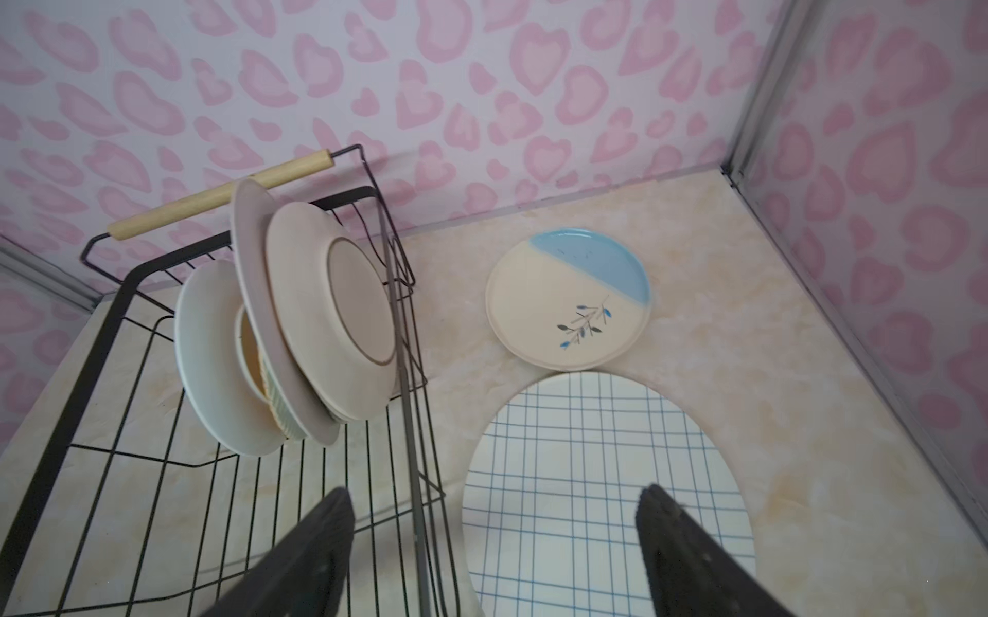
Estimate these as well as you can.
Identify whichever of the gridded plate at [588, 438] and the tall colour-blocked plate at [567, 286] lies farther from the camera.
The tall colour-blocked plate
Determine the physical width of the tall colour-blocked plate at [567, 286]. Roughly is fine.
8 inches
